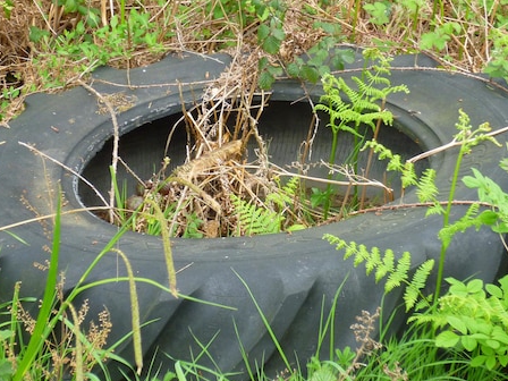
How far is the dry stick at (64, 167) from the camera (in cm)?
268.9
